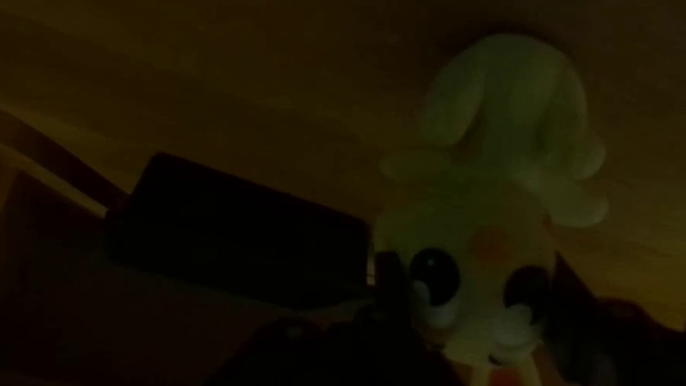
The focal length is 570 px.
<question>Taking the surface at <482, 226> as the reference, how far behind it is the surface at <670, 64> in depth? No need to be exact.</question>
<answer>29 mm.</answer>
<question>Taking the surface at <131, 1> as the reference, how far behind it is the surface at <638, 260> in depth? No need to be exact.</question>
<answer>141 mm.</answer>
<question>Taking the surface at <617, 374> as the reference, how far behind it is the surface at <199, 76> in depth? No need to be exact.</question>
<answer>159 mm.</answer>
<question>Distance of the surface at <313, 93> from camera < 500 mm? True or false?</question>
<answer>True.</answer>
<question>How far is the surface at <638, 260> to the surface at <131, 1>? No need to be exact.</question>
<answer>319 mm.</answer>
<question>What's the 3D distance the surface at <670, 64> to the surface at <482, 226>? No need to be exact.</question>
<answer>87 mm.</answer>
